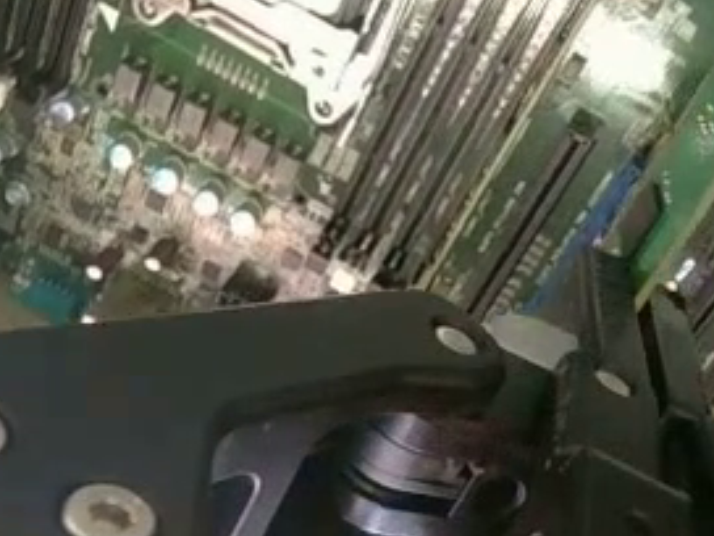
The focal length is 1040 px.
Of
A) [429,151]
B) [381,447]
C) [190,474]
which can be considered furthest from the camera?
[429,151]

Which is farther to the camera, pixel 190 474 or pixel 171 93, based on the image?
pixel 171 93

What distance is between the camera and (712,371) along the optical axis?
32.1 cm

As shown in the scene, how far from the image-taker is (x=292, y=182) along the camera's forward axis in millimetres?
333

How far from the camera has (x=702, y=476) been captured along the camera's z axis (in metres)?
0.12

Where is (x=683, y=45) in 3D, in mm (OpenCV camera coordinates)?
(88, -60, 277)

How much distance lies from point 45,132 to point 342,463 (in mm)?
261

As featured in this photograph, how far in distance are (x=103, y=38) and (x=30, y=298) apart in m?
0.10

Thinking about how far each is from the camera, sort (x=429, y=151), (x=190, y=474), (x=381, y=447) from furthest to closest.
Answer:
1. (x=429, y=151)
2. (x=381, y=447)
3. (x=190, y=474)

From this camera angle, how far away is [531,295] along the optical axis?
1.075 ft

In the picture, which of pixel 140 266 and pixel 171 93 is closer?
pixel 171 93

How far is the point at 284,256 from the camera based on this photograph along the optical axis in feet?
1.13

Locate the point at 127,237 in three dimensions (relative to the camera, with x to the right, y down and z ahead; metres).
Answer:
(-0.074, -0.009, 0.362)

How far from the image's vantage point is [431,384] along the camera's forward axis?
11.4 centimetres

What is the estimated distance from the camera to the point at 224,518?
0.10 metres

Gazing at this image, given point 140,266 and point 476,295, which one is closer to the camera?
point 476,295

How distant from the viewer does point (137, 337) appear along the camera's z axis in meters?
0.10

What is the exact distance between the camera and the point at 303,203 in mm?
336

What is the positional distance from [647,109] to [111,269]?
18.5cm

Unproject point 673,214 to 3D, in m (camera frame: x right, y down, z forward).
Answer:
(0.050, -0.009, 0.161)

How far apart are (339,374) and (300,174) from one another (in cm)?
23.0

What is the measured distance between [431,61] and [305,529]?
207 mm
